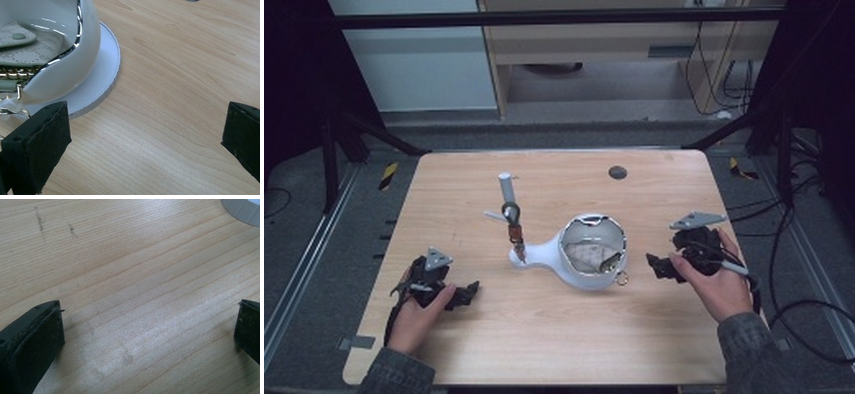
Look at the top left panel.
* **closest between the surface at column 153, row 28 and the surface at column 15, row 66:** The surface at column 15, row 66
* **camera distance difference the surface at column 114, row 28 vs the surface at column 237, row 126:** 18.5 centimeters
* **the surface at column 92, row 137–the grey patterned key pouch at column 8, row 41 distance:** 11.9 centimeters
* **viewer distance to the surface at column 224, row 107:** 22.0 centimeters
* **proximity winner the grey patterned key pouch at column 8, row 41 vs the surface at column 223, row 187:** The grey patterned key pouch at column 8, row 41
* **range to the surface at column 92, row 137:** 19.3 centimeters
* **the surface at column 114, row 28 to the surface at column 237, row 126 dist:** 23.2 centimeters
